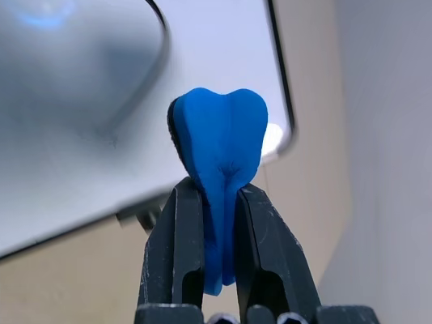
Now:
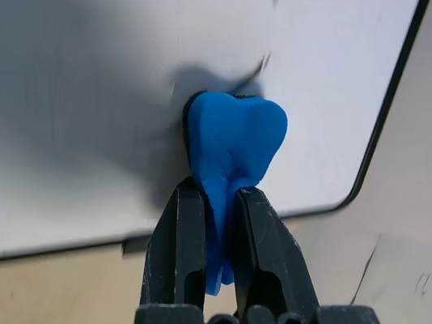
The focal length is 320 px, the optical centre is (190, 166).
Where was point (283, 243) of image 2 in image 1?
on the gripper
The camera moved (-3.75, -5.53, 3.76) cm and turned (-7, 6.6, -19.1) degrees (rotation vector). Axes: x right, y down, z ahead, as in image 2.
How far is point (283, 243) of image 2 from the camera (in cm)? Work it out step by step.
Same point in image 1: it moves with the camera, so can't triangulate
Depth ≈ 8.9 cm
